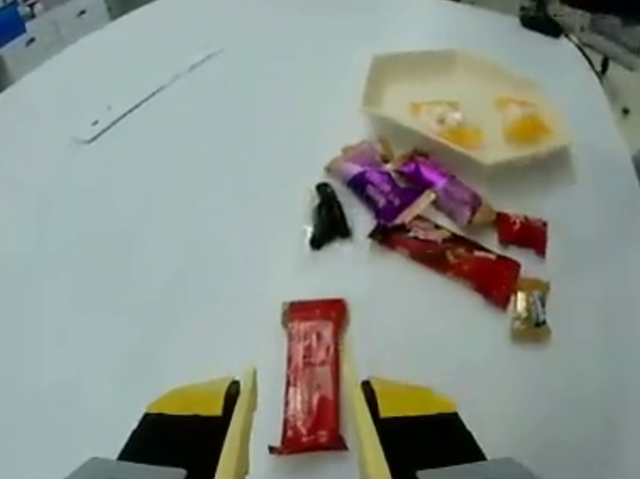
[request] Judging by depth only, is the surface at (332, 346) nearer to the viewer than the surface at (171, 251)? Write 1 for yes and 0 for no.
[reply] 1
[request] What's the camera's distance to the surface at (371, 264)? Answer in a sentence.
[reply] It's about 0.22 metres away.
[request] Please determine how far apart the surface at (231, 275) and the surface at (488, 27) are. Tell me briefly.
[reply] Looks like 0.64 metres.
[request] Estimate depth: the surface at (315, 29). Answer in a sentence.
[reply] It's about 0.51 metres away.
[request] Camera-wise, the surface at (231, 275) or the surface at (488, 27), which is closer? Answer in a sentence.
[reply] The closer one is the surface at (231, 275).
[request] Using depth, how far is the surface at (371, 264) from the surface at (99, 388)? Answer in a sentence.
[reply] It's about 0.19 metres.
